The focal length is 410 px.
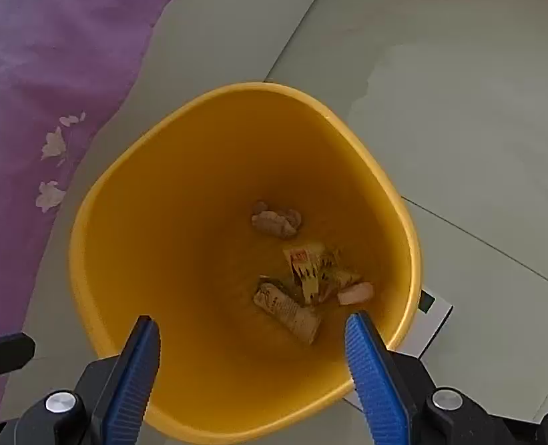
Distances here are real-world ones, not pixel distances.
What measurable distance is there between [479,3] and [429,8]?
0.10 metres

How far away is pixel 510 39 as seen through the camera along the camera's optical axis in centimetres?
58.2

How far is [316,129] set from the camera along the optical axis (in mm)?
268

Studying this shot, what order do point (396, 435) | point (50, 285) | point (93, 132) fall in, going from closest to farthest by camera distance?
point (396, 435), point (93, 132), point (50, 285)

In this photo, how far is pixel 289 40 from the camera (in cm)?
67.2

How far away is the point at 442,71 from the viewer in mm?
605

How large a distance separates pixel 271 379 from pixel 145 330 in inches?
10.93

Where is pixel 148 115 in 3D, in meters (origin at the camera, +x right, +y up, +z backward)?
(-0.145, 0.125, -0.451)

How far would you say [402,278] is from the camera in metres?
0.24

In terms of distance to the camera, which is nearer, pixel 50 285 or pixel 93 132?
pixel 93 132

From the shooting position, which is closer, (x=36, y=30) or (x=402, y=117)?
(x=36, y=30)

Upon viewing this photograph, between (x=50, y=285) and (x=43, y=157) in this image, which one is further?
(x=50, y=285)

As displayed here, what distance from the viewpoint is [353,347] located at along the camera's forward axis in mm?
113

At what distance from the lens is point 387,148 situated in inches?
23.97

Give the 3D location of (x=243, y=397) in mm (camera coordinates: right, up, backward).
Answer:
(-23, -138, -303)

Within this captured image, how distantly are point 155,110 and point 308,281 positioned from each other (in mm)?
265

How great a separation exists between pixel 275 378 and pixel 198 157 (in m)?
0.21

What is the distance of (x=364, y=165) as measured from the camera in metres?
0.23

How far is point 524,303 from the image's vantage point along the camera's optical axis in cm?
52.1

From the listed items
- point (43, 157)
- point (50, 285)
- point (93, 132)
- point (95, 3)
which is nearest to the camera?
point (95, 3)

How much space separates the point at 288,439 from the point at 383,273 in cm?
36.2

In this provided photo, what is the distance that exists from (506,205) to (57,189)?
1.922ft

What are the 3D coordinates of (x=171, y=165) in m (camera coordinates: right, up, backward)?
(-0.079, 0.044, -0.309)
